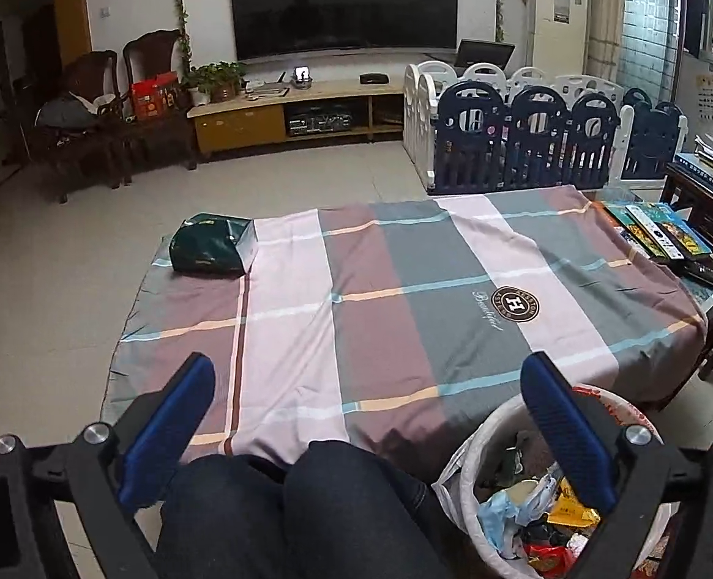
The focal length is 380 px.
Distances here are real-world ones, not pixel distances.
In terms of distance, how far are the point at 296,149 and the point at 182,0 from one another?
4.945ft

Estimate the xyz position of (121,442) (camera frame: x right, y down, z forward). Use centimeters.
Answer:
(-5.8, 3.9, 7.4)

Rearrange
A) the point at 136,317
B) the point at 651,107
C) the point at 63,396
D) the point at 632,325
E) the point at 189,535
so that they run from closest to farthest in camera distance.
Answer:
the point at 189,535
the point at 632,325
the point at 136,317
the point at 63,396
the point at 651,107

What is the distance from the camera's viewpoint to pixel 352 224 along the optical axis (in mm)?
788

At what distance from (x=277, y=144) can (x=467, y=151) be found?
1.421 metres

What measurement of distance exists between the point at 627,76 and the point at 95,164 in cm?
445.8

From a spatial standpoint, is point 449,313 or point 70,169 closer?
point 449,313

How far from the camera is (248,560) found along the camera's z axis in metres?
0.254

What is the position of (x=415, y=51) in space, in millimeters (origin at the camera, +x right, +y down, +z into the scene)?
(441, -1792, 2409)

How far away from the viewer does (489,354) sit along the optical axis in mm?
507

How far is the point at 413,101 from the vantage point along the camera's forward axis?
1973 mm

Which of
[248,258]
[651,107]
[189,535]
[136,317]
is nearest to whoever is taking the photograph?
[189,535]

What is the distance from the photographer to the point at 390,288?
2.064ft

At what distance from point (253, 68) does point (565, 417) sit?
9.639 ft

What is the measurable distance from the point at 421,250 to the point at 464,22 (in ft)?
8.646

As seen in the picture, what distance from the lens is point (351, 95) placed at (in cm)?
223.5

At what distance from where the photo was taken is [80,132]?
6.716 ft

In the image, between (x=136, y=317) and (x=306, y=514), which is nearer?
(x=306, y=514)

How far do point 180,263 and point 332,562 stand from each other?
58.5 cm

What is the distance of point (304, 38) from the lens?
2260mm

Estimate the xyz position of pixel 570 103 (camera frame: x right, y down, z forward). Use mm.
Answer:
(1205, -1019, 1673)

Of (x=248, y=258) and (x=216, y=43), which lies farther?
(x=216, y=43)

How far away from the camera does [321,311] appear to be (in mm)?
591
